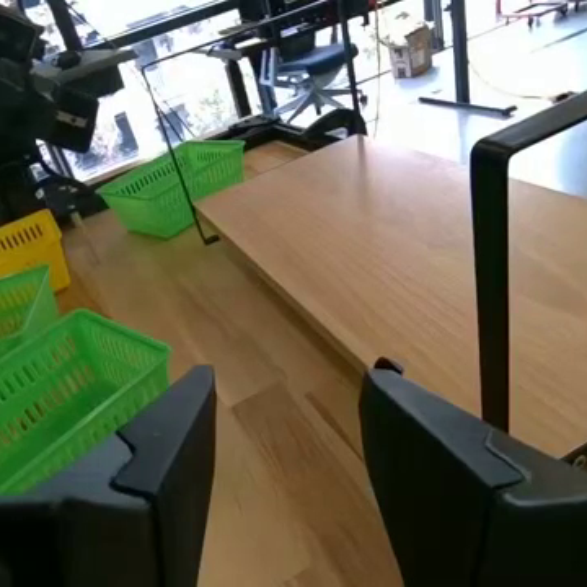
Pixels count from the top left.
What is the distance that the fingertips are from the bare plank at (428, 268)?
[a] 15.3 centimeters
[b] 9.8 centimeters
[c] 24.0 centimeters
c
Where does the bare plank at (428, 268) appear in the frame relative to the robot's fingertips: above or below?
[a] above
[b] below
a
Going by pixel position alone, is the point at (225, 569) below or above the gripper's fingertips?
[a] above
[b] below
b
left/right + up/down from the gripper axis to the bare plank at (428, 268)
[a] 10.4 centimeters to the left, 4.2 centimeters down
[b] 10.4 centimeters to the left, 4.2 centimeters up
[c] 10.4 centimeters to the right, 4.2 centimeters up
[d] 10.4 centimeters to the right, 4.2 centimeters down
d
